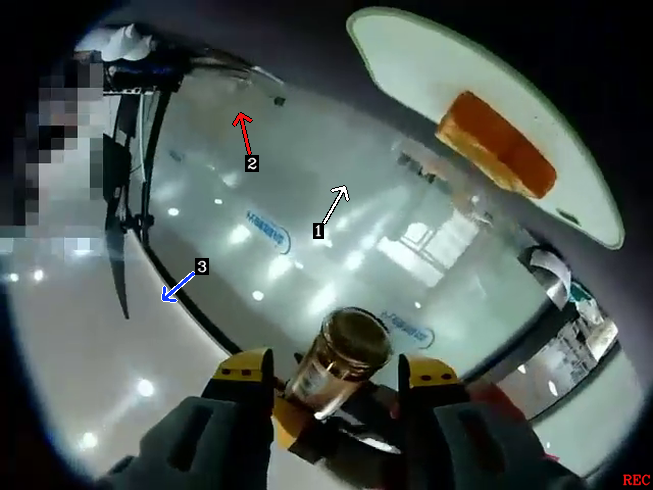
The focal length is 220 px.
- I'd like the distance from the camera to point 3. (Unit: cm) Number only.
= 127.1
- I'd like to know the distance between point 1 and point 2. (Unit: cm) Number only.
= 57.7
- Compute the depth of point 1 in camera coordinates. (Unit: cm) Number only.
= 67.3
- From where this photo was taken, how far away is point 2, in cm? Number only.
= 71.4
